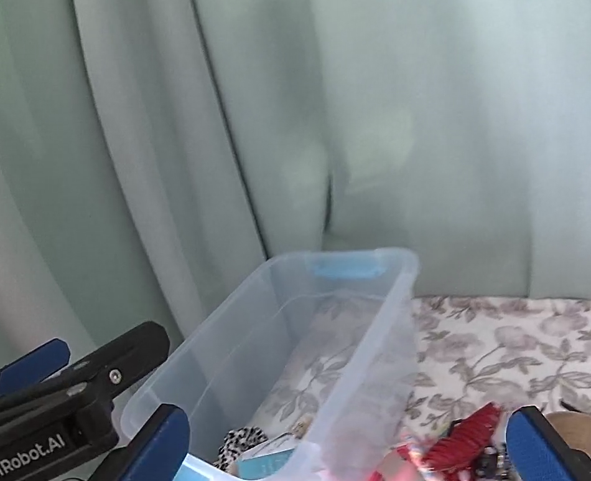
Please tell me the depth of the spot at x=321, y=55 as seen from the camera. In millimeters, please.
401 mm
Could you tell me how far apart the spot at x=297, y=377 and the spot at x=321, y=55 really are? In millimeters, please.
425 mm
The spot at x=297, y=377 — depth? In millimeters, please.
521 mm
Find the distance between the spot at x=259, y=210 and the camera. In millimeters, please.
534 mm
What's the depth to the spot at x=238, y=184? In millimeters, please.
504 mm
